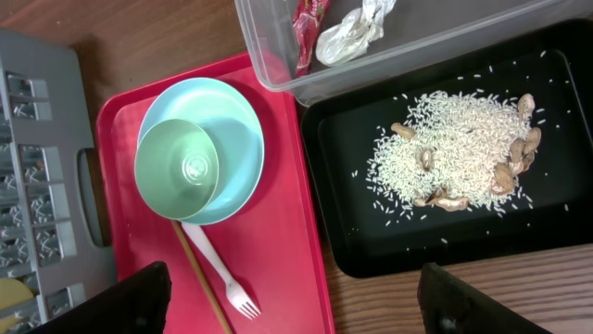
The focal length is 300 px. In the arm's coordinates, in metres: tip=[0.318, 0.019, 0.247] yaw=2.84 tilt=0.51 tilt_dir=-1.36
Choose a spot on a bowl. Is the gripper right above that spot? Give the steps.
Bowl: at (176, 165)
Spot straight below the gripper: (354, 199)
Offset right in the image ≈ -0.234 m
Offset up in the image ≈ 0.039 m
Image right, in the arm's axes = (cos(yaw), sin(yaw)) = (cos(2.84), sin(2.84)) = (-0.955, 0.297)
Image up, in the arm's axes = (-sin(yaw), cos(yaw)) = (-0.297, -0.955)
Move = offset right * image right + offset up * image up = -0.234 * (-0.955, 0.297) + 0.039 * (-0.297, -0.955) = (0.212, -0.107) m
New position = tip + move = (0.318, 0.019) + (0.212, -0.107) = (0.530, -0.088) m
Distance to move = sqrt(0.212^2 + (-0.107)^2) = 0.237 m
Lined up (within 0.02 m)? 0.237 >= 0.02, so no
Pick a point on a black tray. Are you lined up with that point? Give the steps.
Black tray: at (375, 249)
Spot straight below the gripper: (354, 199)
Offset right in the image ≈ 0.024 m
Offset up in the image ≈ -0.054 m
Image right, in the arm's axes = (cos(yaw), sin(yaw)) = (cos(2.84), sin(2.84)) = (-0.955, 0.297)
Image up, in the arm's axes = (-sin(yaw), cos(yaw)) = (-0.297, -0.955)
Move = offset right * image right + offset up * image up = 0.024 * (-0.955, 0.297) + (-0.054) * (-0.297, -0.955) = (-0.007, 0.059) m
New position = tip + move = (0.318, 0.019) + (-0.007, 0.059) = (0.311, 0.078) m
Distance to move = sqrt((-0.007)^2 + 0.059^2) = 0.059 m
Lined up (within 0.02 m)? 0.059 >= 0.02, so no
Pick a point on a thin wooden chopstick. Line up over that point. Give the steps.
Thin wooden chopstick: at (215, 305)
Spot straight below the gripper: (354, 199)
Offset right in the image ≈ -0.177 m
Offset up in the image ≈ -0.143 m
Image right, in the arm's axes = (cos(yaw), sin(yaw)) = (cos(2.84), sin(2.84)) = (-0.955, 0.297)
Image up, in the arm's axes = (-sin(yaw), cos(yaw)) = (-0.297, -0.955)
Move = offset right * image right + offset up * image up = -0.177 * (-0.955, 0.297) + (-0.143) * (-0.297, -0.955) = (0.212, 0.084) m
New position = tip + move = (0.318, 0.019) + (0.212, 0.084) = (0.530, 0.103) m
Distance to move = sqrt(0.212^2 + 0.084^2) = 0.228 m
Lined up to begin with (within 0.02 m)? 0.228 >= 0.02, so no
